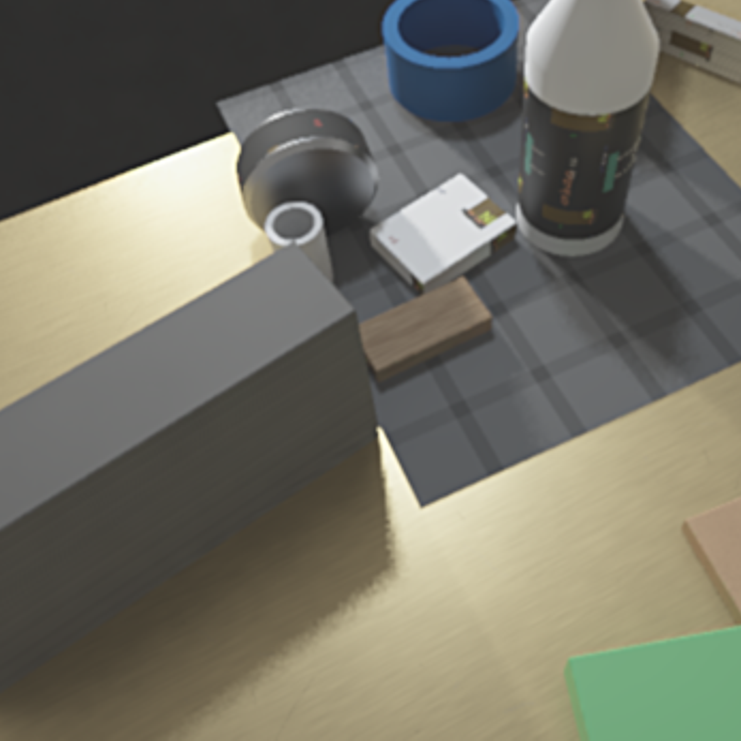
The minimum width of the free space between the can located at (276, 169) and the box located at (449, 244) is 1.3cm.
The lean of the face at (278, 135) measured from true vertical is 75 degrees.
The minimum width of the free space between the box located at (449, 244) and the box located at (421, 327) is 0.5cm.
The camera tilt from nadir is 32 degrees.
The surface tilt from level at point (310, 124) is 12 degrees.
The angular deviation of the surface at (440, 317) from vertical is 90 degrees.
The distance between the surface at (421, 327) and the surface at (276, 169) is 12.5cm.
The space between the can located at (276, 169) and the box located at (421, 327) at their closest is 7.4cm.
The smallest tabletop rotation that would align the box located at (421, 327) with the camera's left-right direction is 26 degrees.
